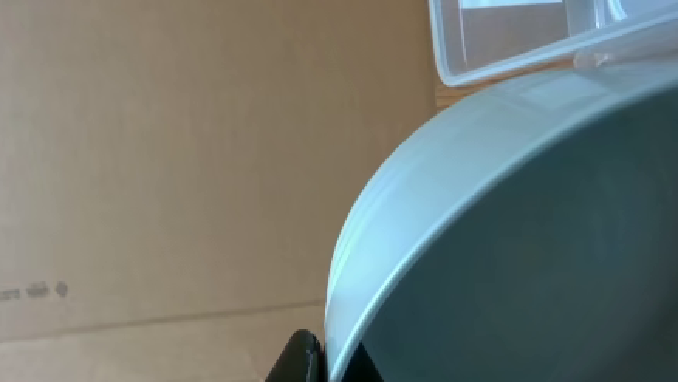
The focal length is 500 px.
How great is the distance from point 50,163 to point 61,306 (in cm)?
15.7

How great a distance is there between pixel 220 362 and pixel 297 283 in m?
0.127

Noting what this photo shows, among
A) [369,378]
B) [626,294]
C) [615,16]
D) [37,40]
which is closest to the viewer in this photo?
[369,378]

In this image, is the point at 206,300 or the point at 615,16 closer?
the point at 615,16

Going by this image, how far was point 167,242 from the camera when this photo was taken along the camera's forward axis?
549 mm

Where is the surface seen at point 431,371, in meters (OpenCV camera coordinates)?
(0.025, 0.049, 0.137)

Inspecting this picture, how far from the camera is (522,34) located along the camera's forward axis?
0.297 metres

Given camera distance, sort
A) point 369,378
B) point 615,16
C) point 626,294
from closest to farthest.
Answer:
1. point 369,378
2. point 626,294
3. point 615,16

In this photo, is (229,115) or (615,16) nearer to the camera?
(615,16)

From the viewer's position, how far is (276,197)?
0.563 m

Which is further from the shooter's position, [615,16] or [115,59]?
[115,59]

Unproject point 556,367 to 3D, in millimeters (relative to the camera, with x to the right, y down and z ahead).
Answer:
(62, 50, 146)

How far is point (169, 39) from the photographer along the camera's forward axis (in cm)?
51.6

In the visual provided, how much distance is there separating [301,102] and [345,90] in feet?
0.171

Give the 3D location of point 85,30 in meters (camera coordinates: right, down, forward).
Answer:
(-0.259, -0.165, 0.501)

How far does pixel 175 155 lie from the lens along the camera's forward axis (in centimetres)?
53.6

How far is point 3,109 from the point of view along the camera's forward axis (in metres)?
0.499

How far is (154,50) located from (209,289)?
0.878 feet

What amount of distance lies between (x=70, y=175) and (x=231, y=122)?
0.177 m

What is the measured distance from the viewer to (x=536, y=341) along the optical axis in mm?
143

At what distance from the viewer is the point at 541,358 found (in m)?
0.145

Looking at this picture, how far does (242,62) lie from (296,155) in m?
0.116

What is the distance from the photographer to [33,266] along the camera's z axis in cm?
52.7
